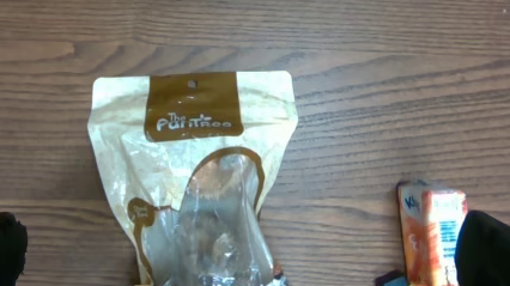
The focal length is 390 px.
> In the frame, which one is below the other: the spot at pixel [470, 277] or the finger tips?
The spot at pixel [470, 277]
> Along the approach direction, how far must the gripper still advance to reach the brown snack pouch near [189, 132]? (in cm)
16 cm
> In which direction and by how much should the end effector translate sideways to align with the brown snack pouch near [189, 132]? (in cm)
Left: 3 cm
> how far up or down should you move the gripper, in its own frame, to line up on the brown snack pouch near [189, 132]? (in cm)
Down: 7 cm
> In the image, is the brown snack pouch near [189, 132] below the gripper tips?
No
